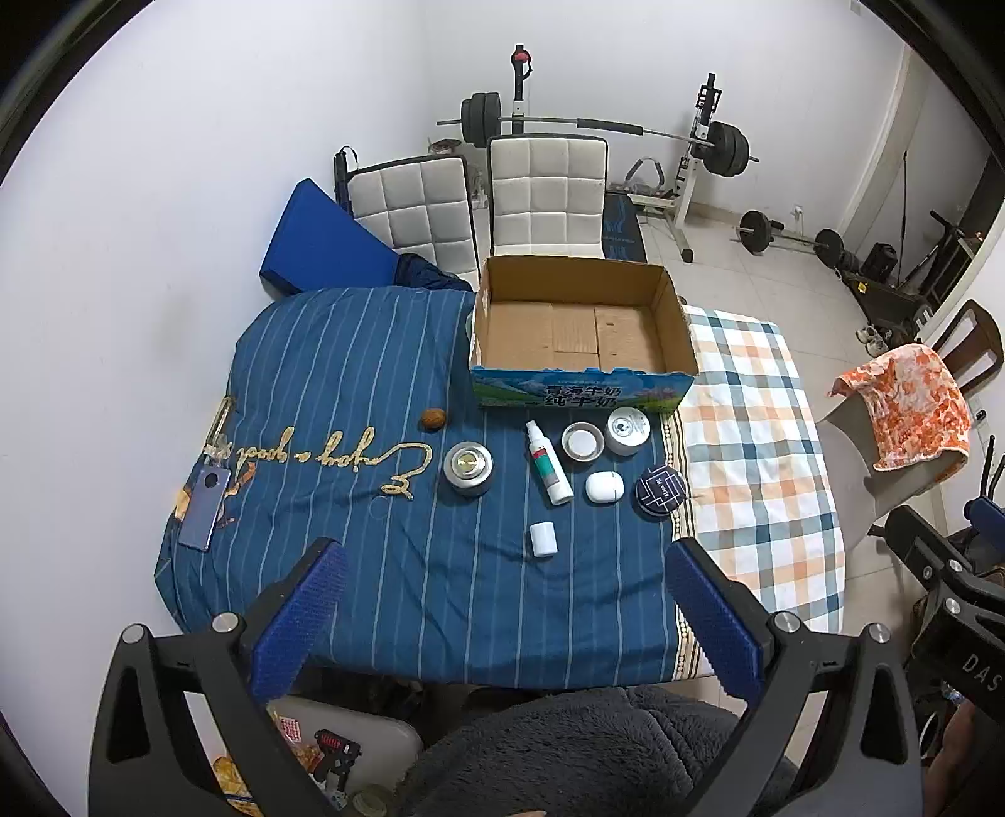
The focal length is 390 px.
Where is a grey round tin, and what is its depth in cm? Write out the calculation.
Pixel: (468, 468)
Opposite edges: (453, 487), (481, 444)
Size in pixels = sqrt((481 - 453)^2 + (487 - 444)^2) = 51 px
True size ≈ 6.9 cm
Distance = focal length * true size / size in pixels = 390 * 6.9 / 51 = 52.8 cm
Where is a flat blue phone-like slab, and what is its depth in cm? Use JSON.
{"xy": [205, 508], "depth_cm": 48.5}
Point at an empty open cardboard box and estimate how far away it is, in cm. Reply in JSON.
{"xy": [678, 333], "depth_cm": 56.4}
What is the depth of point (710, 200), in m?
1.957
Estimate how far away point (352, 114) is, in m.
0.854
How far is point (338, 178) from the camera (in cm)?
88.0
